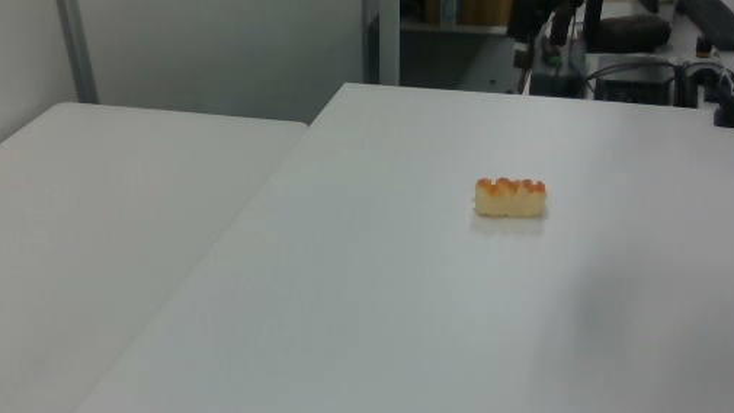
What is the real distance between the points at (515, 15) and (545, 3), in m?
0.045
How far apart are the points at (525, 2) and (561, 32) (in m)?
0.135
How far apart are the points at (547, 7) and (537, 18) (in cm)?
1.6
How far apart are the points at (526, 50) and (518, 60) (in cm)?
1.8
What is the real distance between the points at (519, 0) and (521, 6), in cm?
0.7
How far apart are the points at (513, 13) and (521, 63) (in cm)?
6.8
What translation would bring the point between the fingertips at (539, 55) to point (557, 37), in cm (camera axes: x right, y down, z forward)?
2.8, -3.0, 1.7
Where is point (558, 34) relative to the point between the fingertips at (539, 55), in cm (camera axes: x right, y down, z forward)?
2.9, -3.3, 1.4
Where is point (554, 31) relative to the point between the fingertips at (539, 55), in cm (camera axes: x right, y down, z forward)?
2.4, -3.8, 1.6
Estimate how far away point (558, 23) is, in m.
1.172
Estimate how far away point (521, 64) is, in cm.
112.8
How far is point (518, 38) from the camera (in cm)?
109.1
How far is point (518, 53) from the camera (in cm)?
112.1
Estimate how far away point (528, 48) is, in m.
1.116
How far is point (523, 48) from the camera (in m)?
1.112
